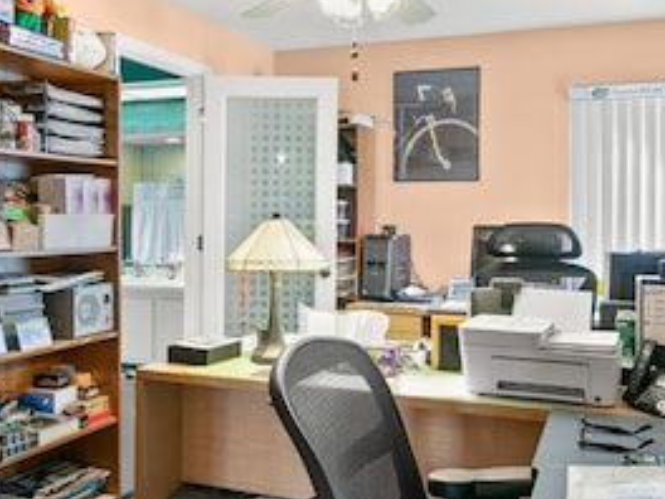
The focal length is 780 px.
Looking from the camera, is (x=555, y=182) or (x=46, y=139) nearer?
(x=46, y=139)

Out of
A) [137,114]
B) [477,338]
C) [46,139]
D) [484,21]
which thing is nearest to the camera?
[477,338]

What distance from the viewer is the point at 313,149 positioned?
4342mm

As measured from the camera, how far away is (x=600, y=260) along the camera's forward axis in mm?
4650

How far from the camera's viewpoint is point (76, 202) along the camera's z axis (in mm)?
3164

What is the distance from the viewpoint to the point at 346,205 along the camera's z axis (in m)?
5.12

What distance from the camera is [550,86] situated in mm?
4721

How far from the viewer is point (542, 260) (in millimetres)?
3909

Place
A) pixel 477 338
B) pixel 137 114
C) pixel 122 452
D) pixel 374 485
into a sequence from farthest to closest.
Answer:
pixel 137 114 > pixel 122 452 > pixel 477 338 > pixel 374 485

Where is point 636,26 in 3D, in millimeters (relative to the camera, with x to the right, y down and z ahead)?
(1808, -1330, 4531)

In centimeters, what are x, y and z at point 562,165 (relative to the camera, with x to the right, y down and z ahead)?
(142, -52, 473)

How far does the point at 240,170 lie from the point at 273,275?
1.79m

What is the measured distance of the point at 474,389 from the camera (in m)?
2.28

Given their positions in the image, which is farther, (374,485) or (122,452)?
(122,452)

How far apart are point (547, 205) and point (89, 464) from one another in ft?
9.75

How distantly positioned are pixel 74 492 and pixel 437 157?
2933 mm

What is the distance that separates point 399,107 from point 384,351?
2.76 metres

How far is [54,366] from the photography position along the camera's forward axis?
10.8ft

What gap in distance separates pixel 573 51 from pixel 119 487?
348cm

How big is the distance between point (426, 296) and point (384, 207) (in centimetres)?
75

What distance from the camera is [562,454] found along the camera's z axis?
1754 mm

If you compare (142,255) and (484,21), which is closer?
(484,21)

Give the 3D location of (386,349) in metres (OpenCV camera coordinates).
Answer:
(0.19, 0.34, 2.70)
